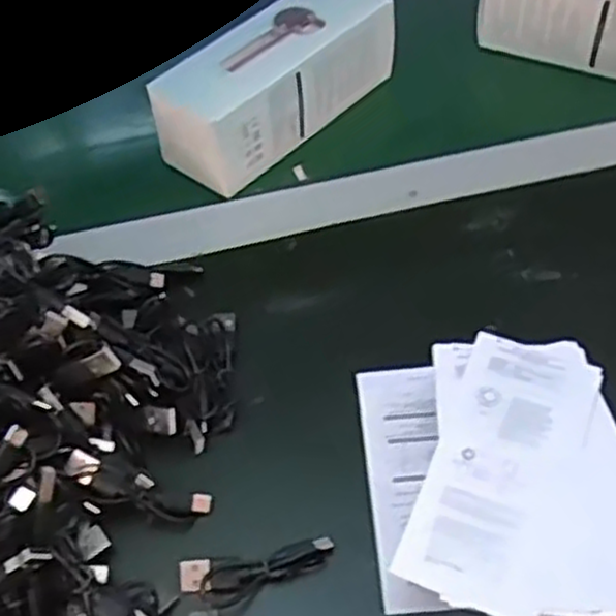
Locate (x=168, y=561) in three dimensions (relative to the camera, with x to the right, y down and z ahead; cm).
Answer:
(-6.0, 10.9, 34.8)

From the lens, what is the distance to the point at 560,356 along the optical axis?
0.36 metres

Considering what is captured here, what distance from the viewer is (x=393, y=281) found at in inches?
17.30

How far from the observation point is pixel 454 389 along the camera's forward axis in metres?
0.36

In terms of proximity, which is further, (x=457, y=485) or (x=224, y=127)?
(x=224, y=127)

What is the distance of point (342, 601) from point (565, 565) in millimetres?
93

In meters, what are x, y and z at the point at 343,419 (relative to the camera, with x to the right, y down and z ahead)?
(0.017, 0.054, 0.392)

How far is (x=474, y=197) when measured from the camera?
474 millimetres

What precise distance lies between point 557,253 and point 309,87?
18.2 cm

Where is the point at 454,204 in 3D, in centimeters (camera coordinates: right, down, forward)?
(8.5, -6.1, 47.4)

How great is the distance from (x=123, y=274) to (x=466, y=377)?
189mm

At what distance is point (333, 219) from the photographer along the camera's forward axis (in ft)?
1.55

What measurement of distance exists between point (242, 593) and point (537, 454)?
5.39 inches

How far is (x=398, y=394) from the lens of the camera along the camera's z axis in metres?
0.40

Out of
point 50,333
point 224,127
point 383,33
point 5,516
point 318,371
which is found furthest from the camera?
point 383,33

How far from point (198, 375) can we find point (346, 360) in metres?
0.07

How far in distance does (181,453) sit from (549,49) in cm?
37.4

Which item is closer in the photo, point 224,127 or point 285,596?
point 285,596

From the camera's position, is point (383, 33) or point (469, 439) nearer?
point (469, 439)

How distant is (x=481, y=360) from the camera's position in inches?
14.35

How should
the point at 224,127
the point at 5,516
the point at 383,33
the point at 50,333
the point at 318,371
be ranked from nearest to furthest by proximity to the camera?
the point at 5,516 < the point at 50,333 < the point at 318,371 < the point at 224,127 < the point at 383,33

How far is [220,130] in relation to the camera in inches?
18.37

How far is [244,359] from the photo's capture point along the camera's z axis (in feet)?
1.36
